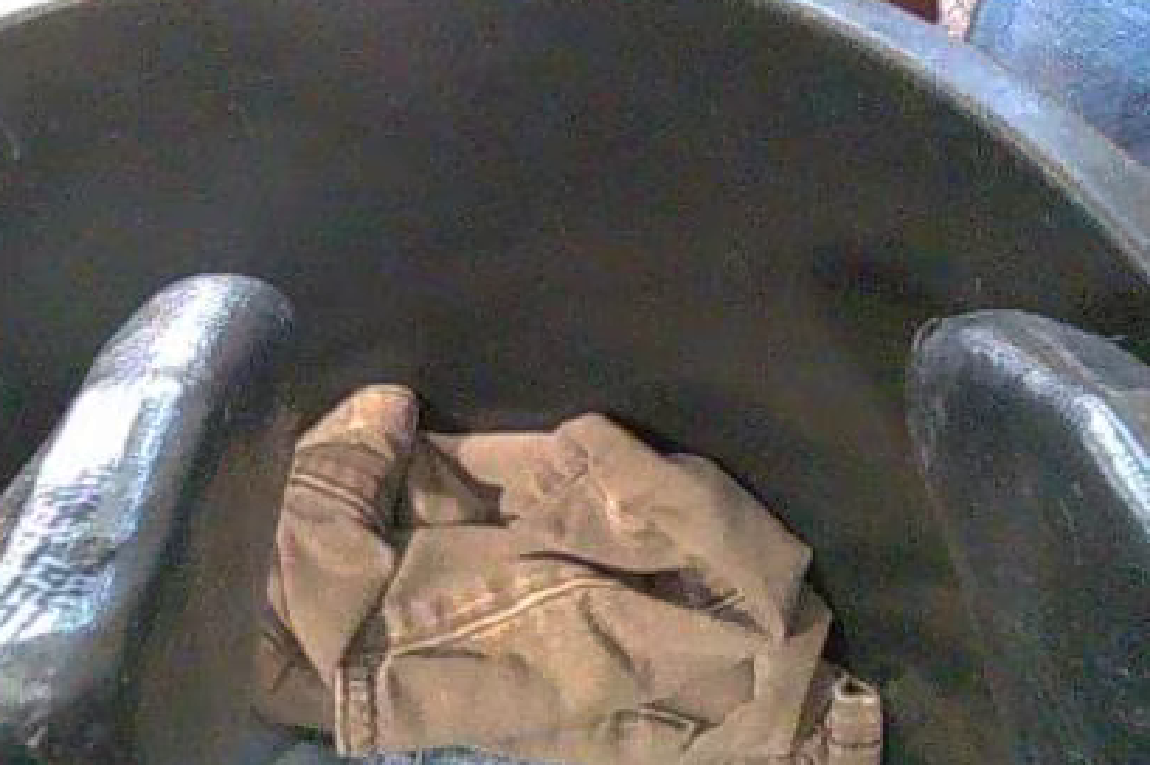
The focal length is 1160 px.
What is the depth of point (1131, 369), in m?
0.082
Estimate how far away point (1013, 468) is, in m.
0.086
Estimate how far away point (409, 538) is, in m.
0.296
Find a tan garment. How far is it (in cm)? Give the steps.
Location: (569, 594)
Edges: (557, 762), (646, 448)
Apparent size = sqrt((646 - 557)^2 + (762 - 448)^2) = 326 px
Actual size ≈ 7.3 cm
Distance from the camera = focal length * actual size / apparent size = 1160 * 7.3 / 326 = 26.0 cm
